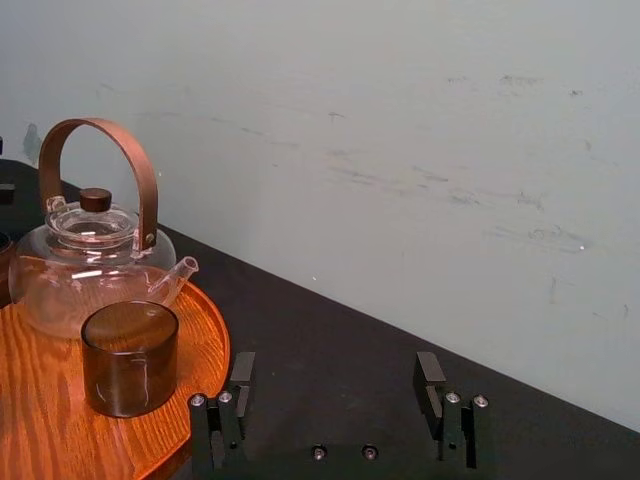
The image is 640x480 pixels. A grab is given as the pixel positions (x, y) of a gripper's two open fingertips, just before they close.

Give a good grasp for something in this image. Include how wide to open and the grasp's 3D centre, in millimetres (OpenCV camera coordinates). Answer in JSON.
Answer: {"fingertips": [[64, 359], [189, 348]], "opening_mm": 87, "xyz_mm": [-147, 83, 302]}

